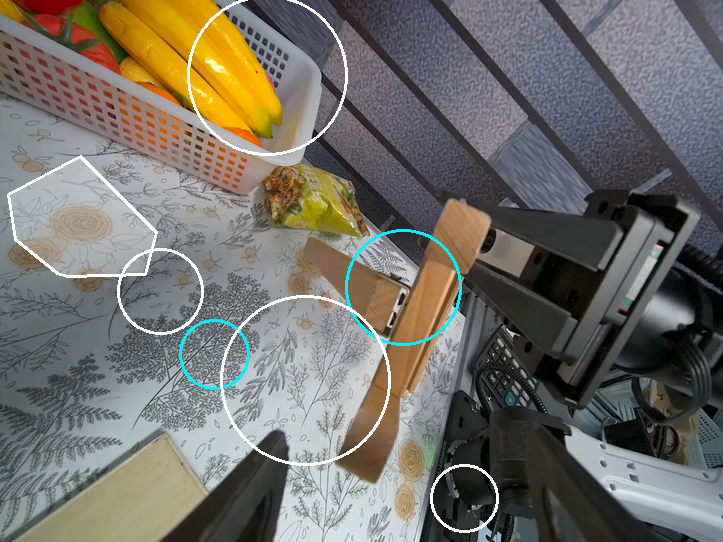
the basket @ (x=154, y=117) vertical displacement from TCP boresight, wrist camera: Up: 3 inches.
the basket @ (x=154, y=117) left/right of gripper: Left.
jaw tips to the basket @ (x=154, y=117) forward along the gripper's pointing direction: 10 inches.
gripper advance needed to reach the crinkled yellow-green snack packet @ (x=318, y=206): 13 inches.
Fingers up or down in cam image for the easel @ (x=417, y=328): Up.
